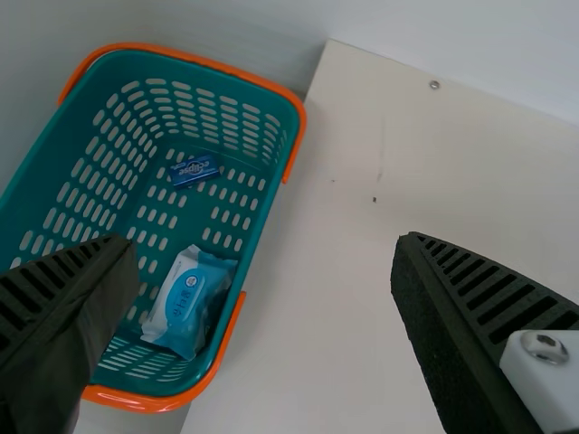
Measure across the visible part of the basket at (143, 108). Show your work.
Actual span: about 25.2 cm
Opposite edges: (12, 180), (248, 265)
Span in the image = sqrt((248 - 12)^2 + (265 - 180)^2) = 251 px
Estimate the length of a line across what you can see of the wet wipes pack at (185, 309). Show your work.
Actual span: about 13.5 cm
Opposite edges: (167, 347), (213, 256)
Span in the image = sqrt((213 - 167)^2 + (347 - 256)^2) = 102 px
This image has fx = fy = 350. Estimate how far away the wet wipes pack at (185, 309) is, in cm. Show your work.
Distance from the camera = focal length * actual span / span in the image = 350 * 13.5 / 102 = 46.3 cm
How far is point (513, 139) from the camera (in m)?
0.501
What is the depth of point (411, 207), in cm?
45.2
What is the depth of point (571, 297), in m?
0.436
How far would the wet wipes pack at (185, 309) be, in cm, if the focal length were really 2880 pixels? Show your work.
Distance from the camera = focal length * actual span / span in the image = 2880 * 13.5 / 102 = 381.2 cm
